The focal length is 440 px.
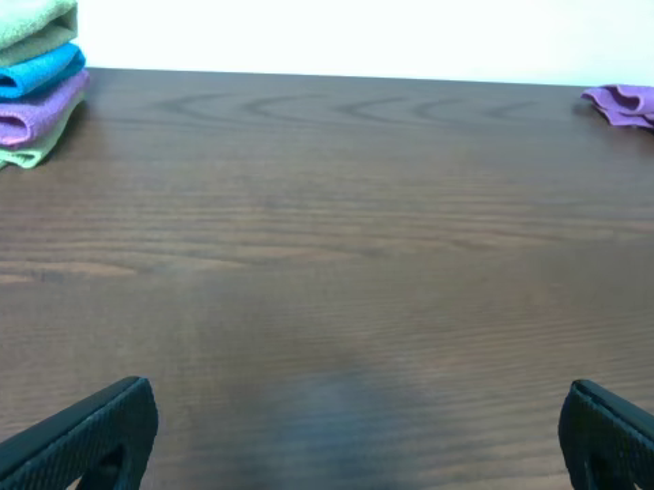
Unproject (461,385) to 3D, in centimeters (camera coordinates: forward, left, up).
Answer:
(26.4, -8.2, -8.6)

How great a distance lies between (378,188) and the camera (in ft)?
1.350

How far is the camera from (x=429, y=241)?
36.1cm

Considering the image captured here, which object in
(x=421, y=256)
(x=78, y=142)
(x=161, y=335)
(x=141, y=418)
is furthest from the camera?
(x=78, y=142)

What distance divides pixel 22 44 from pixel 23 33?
0.056ft

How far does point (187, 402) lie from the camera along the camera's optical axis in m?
0.244

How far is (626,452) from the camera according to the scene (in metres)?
0.070

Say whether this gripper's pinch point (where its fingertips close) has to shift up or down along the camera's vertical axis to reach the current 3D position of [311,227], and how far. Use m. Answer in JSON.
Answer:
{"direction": "up", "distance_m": 0.048}

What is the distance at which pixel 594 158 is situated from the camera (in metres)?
0.501

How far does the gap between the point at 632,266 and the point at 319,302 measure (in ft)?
0.905

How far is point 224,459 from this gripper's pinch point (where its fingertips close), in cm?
15.7

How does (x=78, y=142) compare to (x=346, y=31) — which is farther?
(x=346, y=31)

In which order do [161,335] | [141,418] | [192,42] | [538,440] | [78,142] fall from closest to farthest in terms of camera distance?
[141,418], [538,440], [161,335], [78,142], [192,42]

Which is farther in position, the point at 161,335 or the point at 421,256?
the point at 421,256

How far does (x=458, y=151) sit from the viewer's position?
47.8cm

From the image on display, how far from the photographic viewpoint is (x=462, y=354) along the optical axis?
11.09 inches

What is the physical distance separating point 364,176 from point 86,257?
0.795 feet

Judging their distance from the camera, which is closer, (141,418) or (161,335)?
(141,418)

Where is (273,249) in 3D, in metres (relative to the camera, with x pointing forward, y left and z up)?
(0.338, 0.040, -0.004)

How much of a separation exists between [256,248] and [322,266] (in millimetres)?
51

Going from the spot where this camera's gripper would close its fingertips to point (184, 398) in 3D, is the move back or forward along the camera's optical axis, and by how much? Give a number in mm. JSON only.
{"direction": "forward", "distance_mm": 150}

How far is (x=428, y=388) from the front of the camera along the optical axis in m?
0.261

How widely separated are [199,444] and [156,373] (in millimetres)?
50

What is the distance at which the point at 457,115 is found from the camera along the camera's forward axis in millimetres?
550

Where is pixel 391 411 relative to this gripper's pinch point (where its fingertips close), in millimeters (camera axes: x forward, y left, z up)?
(153, -32, -61)

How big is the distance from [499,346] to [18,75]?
1.317 ft

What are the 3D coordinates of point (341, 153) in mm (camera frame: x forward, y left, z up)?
(451, -15, 93)
